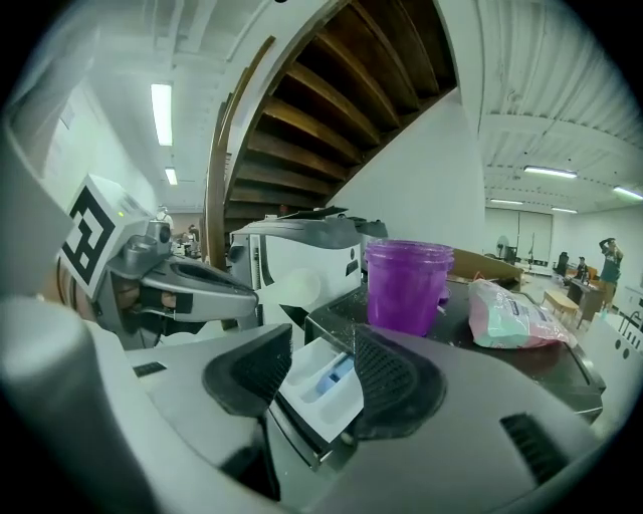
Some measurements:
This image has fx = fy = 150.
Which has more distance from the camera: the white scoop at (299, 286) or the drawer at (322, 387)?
The drawer.
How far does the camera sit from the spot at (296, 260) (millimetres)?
About 561 mm.
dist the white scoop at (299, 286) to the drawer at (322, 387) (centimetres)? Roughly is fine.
About 20 cm.
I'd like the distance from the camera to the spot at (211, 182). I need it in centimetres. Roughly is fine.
About 115 cm.
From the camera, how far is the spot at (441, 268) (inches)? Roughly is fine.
About 8 in.
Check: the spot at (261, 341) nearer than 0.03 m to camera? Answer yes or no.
No.
